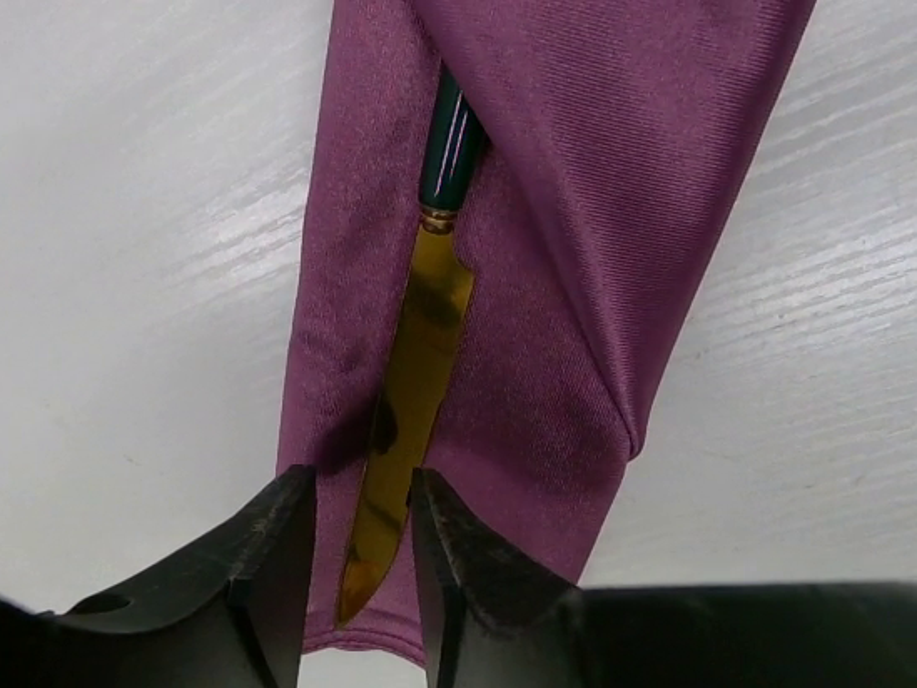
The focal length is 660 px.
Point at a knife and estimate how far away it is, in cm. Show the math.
Position in the image: (436, 298)
Opposite edges: (393, 346), (454, 358)
Span in the image = √((454 - 393)² + (358 - 346)²) = 62 px
Real span ≈ 1.4 cm
Distance from the camera = focal length · real span / span in the image = 660 · 1.4 / 62 = 14.9 cm
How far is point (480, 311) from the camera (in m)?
0.15
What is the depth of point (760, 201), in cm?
13.2
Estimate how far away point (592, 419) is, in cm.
14.9
